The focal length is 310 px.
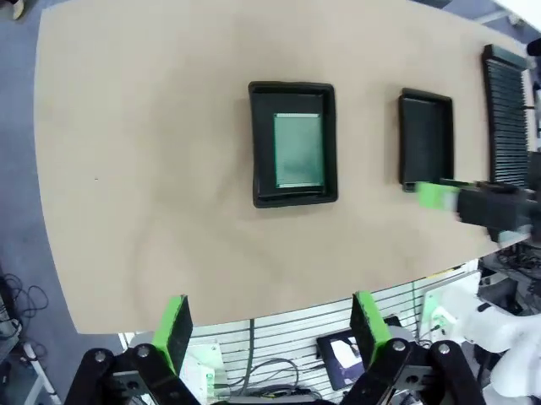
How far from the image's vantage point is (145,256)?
46.0cm

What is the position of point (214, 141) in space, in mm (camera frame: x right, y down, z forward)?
(-87, -100, 455)

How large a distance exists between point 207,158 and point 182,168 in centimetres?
4.2

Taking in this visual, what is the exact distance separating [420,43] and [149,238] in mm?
629

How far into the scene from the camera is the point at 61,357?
4.289 ft

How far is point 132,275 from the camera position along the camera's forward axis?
0.460 metres

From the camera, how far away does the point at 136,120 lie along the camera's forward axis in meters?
0.422

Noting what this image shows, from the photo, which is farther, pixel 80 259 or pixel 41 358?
pixel 41 358

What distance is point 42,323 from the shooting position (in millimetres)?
1249

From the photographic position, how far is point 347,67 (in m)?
0.482

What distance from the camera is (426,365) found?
0.278 ft

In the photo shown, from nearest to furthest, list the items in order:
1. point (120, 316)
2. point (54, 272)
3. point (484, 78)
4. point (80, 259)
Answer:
point (80, 259)
point (120, 316)
point (484, 78)
point (54, 272)

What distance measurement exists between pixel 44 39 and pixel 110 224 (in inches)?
13.71

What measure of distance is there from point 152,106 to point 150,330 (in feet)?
1.243

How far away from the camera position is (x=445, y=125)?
0.535 metres

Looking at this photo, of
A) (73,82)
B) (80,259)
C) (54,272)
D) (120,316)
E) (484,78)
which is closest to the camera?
(73,82)

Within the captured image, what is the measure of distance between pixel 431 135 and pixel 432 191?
362 millimetres

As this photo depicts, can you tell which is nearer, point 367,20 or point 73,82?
point 73,82

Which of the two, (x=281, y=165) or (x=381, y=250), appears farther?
(x=381, y=250)

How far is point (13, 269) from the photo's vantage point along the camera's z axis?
116.2 centimetres

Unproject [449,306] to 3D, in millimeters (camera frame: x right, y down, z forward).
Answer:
(522, 294, 755)

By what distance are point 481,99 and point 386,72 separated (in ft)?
0.936

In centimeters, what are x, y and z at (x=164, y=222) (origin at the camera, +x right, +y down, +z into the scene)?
(-16.7, 2.5, 45.9)
